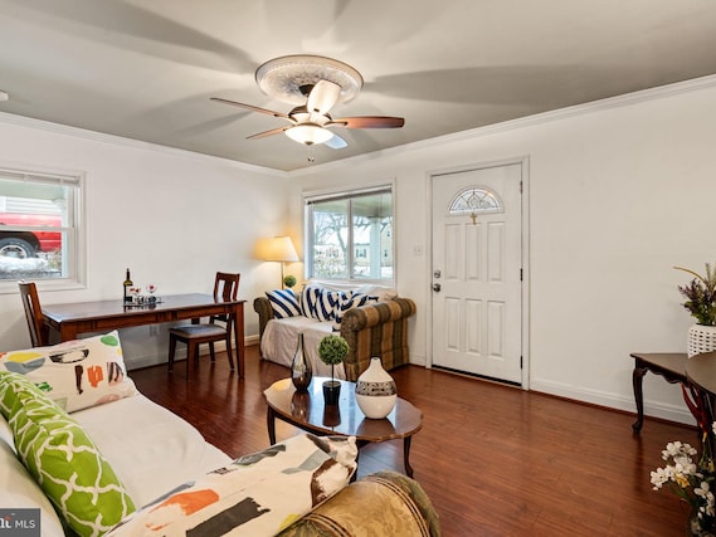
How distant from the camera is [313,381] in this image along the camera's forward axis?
96.8 inches

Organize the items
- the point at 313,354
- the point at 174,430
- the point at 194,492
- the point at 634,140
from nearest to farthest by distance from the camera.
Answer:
1. the point at 194,492
2. the point at 174,430
3. the point at 634,140
4. the point at 313,354

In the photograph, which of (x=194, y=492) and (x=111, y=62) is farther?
(x=111, y=62)

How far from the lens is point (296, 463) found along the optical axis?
2.57 ft

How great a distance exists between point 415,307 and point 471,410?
1.39 m

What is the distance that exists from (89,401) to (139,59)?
1987mm

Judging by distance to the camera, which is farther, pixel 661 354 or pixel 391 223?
pixel 391 223

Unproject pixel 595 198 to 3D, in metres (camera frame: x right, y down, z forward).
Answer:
(1.88, -0.56, 3.11)

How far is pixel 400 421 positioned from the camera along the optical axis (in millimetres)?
1912

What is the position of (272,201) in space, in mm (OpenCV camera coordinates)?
(-1180, -918, 5393)

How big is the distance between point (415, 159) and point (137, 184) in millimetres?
2957

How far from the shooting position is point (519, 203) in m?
3.53

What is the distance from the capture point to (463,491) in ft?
6.61

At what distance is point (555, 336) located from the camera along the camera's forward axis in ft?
10.9

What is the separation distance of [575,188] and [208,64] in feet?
9.46

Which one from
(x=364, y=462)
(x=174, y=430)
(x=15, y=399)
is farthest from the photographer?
(x=364, y=462)

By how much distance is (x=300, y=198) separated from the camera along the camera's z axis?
5.43 metres

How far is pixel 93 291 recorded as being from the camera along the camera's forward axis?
12.6 ft

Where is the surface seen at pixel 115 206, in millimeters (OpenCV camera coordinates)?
(-2467, -625, 3965)

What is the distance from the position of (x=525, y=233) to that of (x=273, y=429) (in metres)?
2.63

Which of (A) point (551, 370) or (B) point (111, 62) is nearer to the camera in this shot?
(B) point (111, 62)

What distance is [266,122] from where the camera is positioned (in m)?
3.50

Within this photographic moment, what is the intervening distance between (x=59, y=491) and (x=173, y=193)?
13.2 ft
